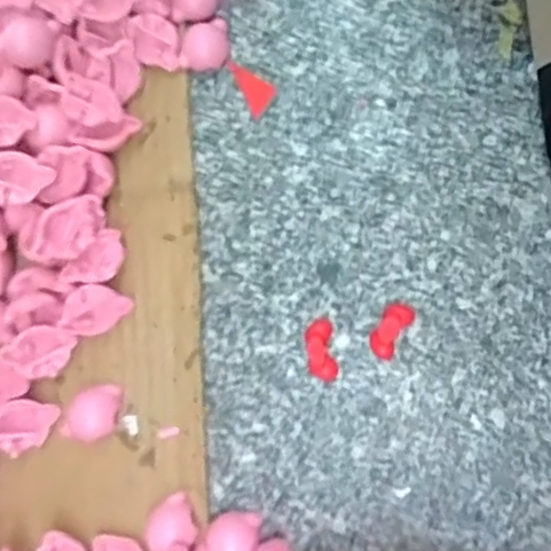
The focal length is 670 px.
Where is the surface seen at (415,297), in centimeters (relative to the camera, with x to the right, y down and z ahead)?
(8.0, 1.2, 37.5)

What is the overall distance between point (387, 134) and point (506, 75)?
8.0 centimetres

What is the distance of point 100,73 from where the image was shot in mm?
393

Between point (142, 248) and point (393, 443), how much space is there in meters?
0.18

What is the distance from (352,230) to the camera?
38.4cm

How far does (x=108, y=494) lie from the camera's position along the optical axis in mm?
390

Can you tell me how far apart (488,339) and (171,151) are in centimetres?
21.5

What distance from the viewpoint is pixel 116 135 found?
38.9 cm

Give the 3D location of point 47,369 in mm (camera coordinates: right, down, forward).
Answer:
(-123, 50, 389)

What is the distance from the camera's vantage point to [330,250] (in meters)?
0.39

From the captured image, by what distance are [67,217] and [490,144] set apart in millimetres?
242

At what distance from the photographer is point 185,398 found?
387 millimetres

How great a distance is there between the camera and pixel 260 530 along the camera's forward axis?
0.38m

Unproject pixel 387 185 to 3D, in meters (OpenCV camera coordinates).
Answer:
(0.066, -0.053, 0.382)

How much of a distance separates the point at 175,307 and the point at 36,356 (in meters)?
0.08

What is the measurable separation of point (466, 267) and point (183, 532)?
0.678 ft

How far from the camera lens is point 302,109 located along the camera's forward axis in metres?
0.40

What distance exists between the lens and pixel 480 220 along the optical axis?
371 millimetres
